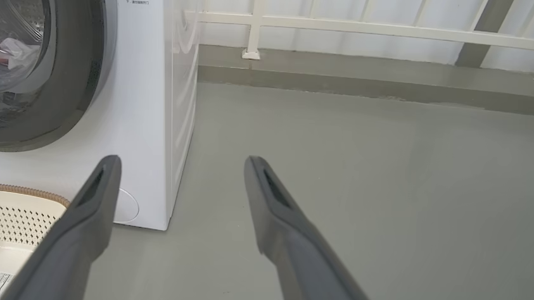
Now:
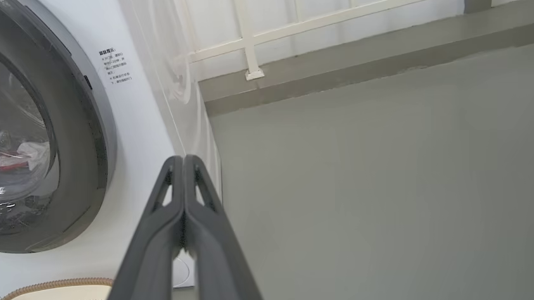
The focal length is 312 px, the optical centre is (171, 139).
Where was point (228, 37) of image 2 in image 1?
[238, 9]
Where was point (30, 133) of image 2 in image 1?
[15, 32]
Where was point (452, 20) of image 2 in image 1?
[442, 67]
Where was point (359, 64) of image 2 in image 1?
[348, 77]
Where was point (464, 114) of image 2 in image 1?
[420, 151]
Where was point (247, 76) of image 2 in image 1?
[244, 54]
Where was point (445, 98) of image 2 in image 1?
[410, 132]
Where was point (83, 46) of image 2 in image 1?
out of view
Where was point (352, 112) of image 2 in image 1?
[326, 119]
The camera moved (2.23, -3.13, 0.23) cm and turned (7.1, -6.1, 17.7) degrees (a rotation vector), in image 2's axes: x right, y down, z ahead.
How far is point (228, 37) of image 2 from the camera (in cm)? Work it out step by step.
In image 1: (238, 9)
Lens distortion: small
Corrected for the turn = (238, 9) rotated by (-7.1, 6.1, -17.7) degrees = (233, 31)
Parallax in y = 31 − 37 = -6 px, too small to triangulate
Depth by eye ≈ 137.6 cm
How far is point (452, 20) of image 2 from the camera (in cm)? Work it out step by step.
In image 1: (442, 67)
Lens distortion: too large to triangulate
Depth by eye ≈ 120.7 cm
